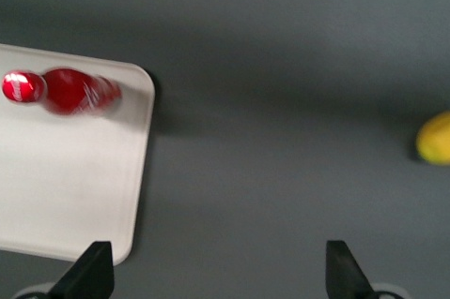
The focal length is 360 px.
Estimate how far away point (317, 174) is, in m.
0.485
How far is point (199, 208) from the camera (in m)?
0.485
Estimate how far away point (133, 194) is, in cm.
48.2
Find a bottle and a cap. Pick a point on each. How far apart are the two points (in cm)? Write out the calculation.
Bottle: at (66, 90), depth ≈ 35.1 cm
Cap: at (22, 85), depth ≈ 30.5 cm
Gap across the image ≈ 1.6 cm
Depth gap = 35.1 - 30.5 = 4.6 cm
Total distance = √(gap across the image² + depth gap²) = √(1.6² + 4.6²) = 4.9 cm
